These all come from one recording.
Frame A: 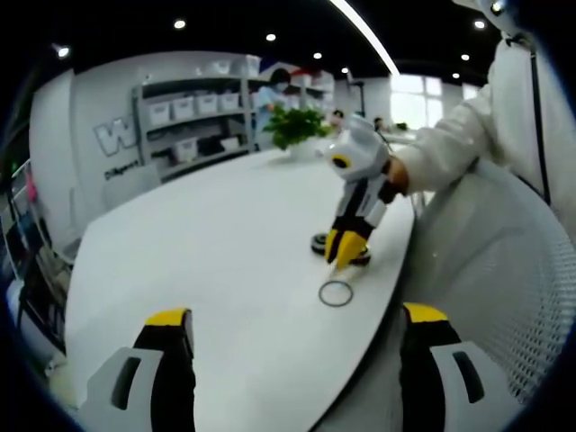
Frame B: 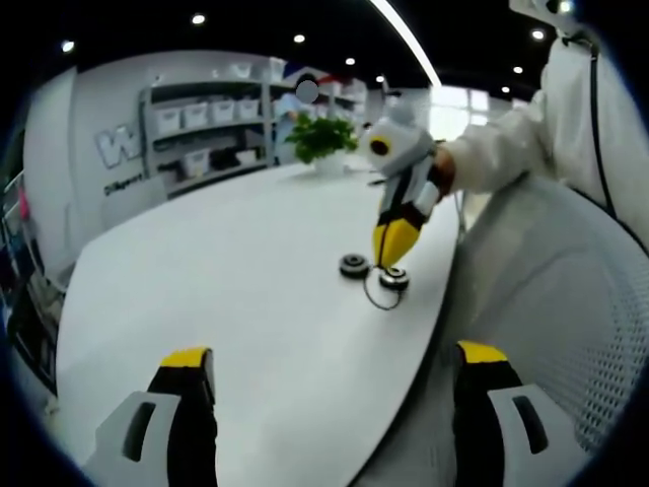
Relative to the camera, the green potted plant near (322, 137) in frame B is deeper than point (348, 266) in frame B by 21.8 inches.
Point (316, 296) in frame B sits 10.6 inches from the camera.
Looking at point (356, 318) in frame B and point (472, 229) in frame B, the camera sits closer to point (356, 318) in frame B.
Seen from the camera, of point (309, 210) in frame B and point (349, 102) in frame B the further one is point (349, 102) in frame B.
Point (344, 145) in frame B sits 34.7 inches from the camera.
